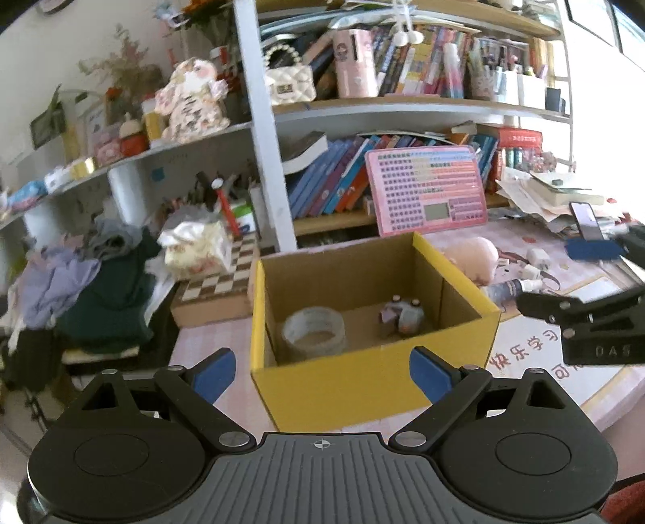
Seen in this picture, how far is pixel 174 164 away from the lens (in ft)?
2.669

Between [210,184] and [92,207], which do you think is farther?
[92,207]

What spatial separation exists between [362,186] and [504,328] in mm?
491

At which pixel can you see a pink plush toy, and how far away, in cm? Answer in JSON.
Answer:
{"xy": [471, 257], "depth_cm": 47.2}

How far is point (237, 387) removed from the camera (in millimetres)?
364

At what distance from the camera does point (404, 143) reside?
0.695 m

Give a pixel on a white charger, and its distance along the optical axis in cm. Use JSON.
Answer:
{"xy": [536, 257], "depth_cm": 49.4}

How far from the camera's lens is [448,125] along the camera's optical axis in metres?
0.813

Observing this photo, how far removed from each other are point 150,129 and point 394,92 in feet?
1.929

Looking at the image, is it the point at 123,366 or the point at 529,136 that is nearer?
the point at 123,366

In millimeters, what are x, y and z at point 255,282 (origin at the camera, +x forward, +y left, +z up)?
(359, 82, -5)

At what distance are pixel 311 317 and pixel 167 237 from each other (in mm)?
314

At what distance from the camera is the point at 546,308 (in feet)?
0.490

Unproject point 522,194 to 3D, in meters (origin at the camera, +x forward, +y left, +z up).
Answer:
(0.651, -0.527, 0.223)

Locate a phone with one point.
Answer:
(586, 221)

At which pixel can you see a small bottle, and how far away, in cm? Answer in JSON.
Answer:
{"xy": [512, 288], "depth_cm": 41.2}

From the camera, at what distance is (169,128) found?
1.646 ft

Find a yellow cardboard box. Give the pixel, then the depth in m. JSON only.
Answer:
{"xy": [363, 382], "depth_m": 0.261}

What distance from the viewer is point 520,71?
0.543 meters

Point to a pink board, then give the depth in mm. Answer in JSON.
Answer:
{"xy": [427, 189], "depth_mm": 684}

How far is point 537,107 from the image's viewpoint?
23.23 inches

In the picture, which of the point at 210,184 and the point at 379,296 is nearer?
the point at 379,296

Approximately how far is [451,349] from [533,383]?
0.650 ft
